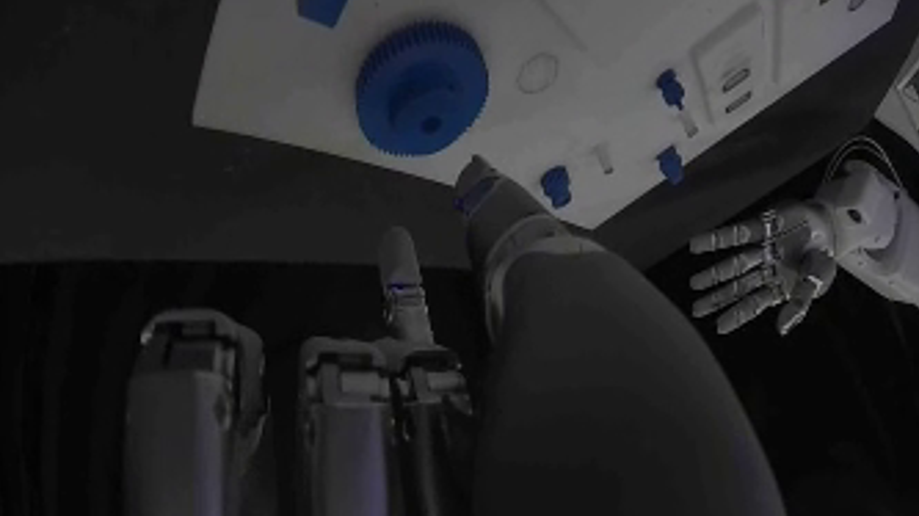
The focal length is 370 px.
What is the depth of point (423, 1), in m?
0.12
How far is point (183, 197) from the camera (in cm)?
15.6
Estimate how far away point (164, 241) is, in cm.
17.3
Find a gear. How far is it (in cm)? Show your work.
Pixel: (423, 86)
Edges: (420, 23), (420, 155)
Size in pixels = 155 - 23 = 132 px
True size ≈ 5.3 cm
Depth = focal length × true size / size in pixels = 370 × 5.3 / 132 = 14.9 cm
